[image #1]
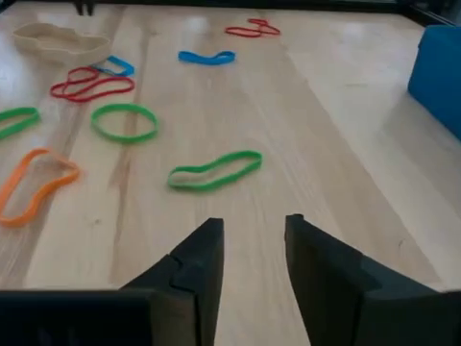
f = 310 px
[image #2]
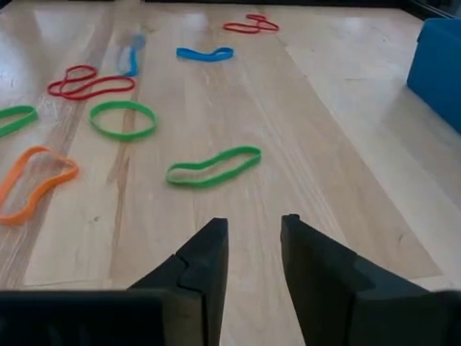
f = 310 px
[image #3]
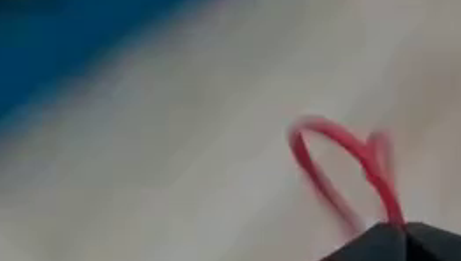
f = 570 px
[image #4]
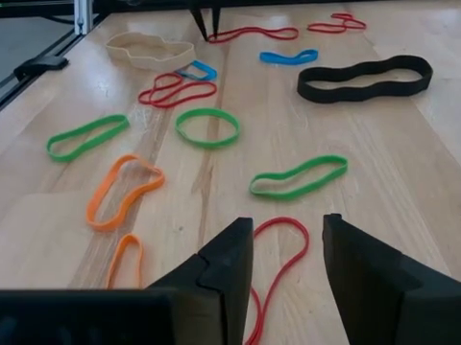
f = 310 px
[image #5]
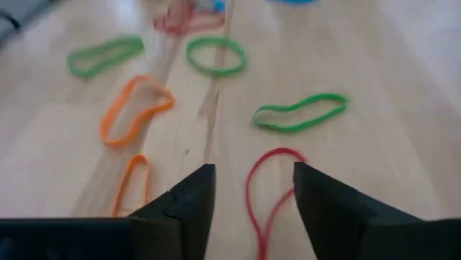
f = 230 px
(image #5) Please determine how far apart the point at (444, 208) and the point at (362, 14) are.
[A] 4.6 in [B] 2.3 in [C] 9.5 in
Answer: [C] 9.5 in
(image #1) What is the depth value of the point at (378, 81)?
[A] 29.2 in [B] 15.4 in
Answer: [B] 15.4 in
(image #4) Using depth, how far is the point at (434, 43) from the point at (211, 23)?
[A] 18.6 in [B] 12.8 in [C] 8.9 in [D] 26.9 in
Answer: [B] 12.8 in
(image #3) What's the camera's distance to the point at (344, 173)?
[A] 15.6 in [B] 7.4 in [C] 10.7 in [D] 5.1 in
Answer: [C] 10.7 in
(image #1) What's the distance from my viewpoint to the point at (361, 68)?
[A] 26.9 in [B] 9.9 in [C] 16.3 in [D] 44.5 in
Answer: [C] 16.3 in
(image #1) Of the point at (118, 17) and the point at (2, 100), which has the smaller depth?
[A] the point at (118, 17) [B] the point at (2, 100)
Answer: [B] the point at (2, 100)
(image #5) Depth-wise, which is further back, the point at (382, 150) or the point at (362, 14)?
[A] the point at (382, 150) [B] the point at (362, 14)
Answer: [B] the point at (362, 14)
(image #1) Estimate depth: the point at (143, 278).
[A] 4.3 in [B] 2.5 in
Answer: [B] 2.5 in
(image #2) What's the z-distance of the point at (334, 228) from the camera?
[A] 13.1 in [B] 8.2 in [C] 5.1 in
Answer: [B] 8.2 in
